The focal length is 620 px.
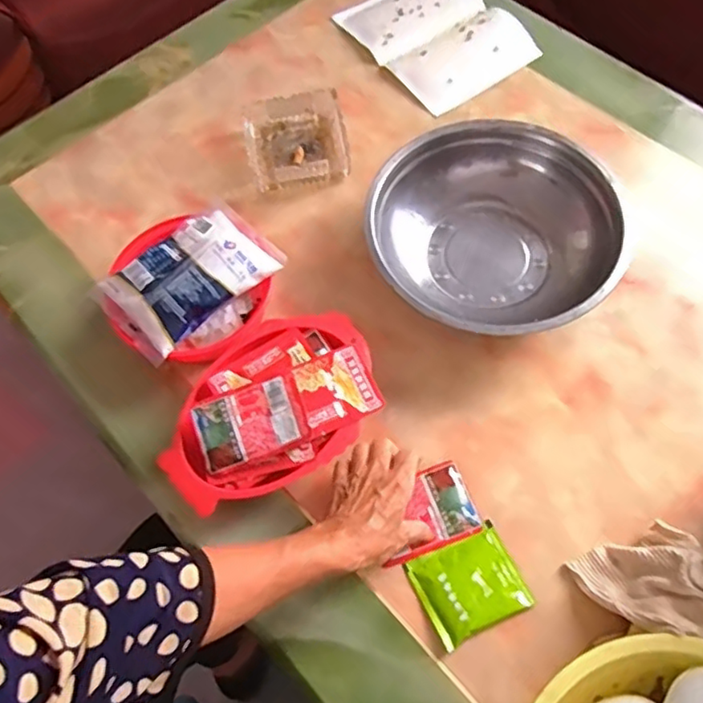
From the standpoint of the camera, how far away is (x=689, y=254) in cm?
67.7

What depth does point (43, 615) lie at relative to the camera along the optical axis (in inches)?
12.03

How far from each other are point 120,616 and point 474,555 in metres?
0.317

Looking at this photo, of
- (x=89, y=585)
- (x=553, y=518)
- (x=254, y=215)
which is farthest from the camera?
(x=254, y=215)

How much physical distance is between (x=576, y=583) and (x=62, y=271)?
63.0 cm

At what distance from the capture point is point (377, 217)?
659 mm

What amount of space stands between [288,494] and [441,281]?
0.278 meters

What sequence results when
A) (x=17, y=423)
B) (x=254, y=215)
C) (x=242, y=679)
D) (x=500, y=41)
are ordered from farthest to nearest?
(x=17, y=423) > (x=242, y=679) > (x=500, y=41) > (x=254, y=215)

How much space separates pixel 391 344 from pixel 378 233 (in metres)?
0.118

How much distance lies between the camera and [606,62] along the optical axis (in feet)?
2.582

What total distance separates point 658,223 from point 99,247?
641 millimetres

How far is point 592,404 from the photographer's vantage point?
61.3 cm

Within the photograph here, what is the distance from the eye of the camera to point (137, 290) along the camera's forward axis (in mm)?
618

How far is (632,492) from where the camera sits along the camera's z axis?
1.854 ft

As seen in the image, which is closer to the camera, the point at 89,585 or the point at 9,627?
the point at 9,627

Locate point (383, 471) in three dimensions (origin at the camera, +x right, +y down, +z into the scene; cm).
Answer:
(2.7, 10.1, 52.6)

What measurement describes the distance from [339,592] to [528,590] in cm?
16.4

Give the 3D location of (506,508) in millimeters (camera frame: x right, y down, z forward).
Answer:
(142, 143, 567)

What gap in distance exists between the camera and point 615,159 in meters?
0.741

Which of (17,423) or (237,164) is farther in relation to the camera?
(17,423)

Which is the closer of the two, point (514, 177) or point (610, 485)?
point (610, 485)

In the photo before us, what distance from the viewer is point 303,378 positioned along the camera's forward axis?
0.578m

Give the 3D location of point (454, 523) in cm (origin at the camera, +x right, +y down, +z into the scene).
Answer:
(9.3, 15.6, 56.3)
